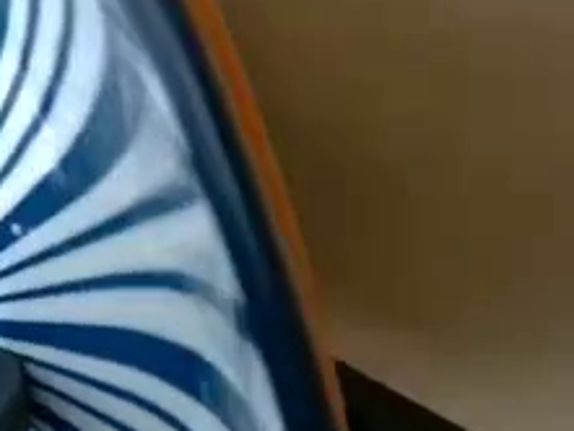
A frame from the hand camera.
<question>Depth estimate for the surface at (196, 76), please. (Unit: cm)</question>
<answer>7.3</answer>
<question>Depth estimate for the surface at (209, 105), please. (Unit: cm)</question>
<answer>7.3</answer>
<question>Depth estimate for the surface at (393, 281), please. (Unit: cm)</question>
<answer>10.8</answer>
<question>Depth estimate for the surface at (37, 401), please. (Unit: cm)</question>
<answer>10.6</answer>
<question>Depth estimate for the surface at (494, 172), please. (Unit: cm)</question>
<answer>9.6</answer>
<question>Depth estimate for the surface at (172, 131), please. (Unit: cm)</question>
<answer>7.6</answer>
